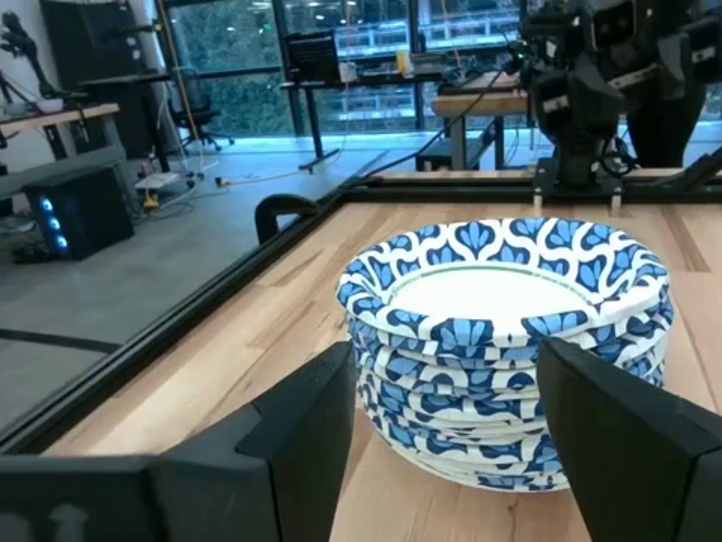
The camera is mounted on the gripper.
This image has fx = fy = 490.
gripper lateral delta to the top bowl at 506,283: Right 6.1 centimetres
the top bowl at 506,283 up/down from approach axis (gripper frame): Down 6.1 centimetres
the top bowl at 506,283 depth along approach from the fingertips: 21.1 centimetres
